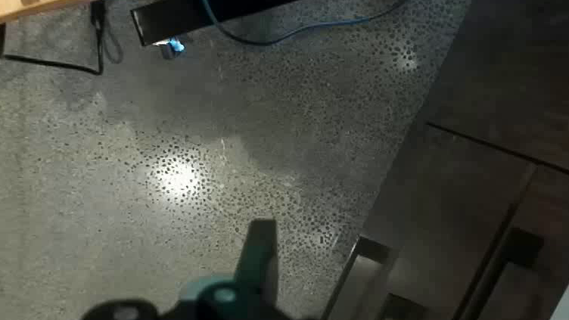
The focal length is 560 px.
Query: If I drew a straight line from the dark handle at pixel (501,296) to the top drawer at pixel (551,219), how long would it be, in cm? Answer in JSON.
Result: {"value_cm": 9.7}
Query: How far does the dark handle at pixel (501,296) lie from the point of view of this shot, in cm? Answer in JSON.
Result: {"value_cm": 57.3}
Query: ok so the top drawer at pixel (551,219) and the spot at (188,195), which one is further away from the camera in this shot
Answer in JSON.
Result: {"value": "spot at (188,195)"}
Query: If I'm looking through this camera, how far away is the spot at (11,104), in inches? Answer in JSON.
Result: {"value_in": 49.7}
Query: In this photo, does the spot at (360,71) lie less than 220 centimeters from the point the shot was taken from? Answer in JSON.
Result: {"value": true}
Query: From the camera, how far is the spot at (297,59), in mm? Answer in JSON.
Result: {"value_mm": 1228}
